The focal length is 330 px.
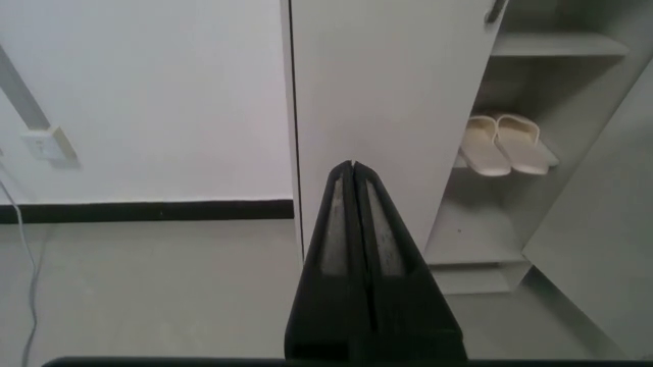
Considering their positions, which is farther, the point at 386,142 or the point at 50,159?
the point at 50,159

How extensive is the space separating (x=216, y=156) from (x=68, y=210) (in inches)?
18.39

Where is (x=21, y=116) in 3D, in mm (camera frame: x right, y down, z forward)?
(-654, -158, 719)

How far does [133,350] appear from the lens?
697 mm

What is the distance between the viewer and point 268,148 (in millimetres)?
830

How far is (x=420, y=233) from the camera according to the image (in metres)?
0.638

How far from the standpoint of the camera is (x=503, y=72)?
72.6 cm

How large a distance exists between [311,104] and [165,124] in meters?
0.484

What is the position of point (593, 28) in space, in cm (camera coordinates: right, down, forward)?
(44.9, -27.0, 55.3)

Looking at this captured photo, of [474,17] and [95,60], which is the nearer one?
[474,17]

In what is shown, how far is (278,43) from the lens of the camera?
66.5cm

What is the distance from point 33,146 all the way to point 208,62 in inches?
18.62

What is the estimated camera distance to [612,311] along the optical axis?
595 mm

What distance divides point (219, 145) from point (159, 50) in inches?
9.44

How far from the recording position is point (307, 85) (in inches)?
16.62

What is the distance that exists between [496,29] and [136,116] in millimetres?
728

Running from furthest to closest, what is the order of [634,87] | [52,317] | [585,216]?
1. [52,317]
2. [585,216]
3. [634,87]

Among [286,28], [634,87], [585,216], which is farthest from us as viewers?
[585,216]

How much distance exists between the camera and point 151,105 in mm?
738

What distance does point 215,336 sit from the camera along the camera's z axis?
74.3cm

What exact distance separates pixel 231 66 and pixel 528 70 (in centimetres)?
63.8

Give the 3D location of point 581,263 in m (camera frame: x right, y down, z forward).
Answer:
(0.477, 0.138, 0.616)
